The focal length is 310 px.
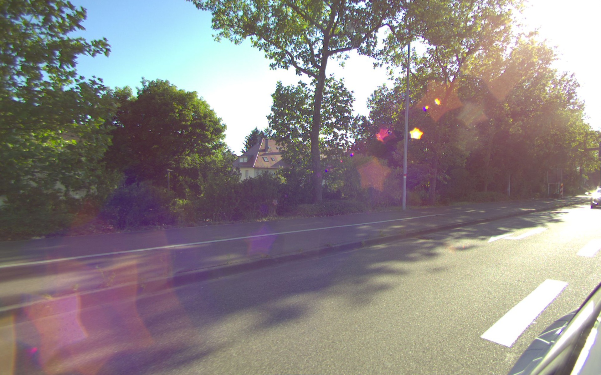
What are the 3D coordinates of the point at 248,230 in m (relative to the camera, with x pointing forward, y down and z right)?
(7.97, 1.16, -1.24)

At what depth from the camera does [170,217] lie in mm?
9236

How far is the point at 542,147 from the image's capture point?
2729 centimetres

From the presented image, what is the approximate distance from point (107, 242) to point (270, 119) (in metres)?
8.17

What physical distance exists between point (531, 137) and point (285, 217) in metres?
27.6

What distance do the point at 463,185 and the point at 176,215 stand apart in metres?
21.9

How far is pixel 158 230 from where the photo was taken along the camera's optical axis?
25.2 ft

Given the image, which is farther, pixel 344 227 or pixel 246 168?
pixel 246 168

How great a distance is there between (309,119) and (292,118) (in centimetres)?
182

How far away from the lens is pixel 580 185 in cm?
5617

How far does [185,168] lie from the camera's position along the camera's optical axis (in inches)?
1141

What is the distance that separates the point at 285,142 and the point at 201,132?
56.2 feet

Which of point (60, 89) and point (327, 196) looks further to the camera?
point (327, 196)

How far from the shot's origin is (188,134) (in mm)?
29273

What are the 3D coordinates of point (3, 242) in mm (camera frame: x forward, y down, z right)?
(5916, 1071, -5585)

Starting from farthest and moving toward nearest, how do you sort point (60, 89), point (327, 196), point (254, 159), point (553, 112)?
point (254, 159) → point (553, 112) → point (327, 196) → point (60, 89)

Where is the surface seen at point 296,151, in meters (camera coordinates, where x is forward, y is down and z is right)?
(12.44, -1.26, 0.01)

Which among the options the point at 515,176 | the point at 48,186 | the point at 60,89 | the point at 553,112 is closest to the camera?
the point at 60,89

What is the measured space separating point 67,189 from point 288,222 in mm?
5879

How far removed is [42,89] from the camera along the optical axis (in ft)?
22.6

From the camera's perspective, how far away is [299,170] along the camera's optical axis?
12.7 m

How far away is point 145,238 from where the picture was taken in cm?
664

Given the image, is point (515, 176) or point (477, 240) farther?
point (515, 176)
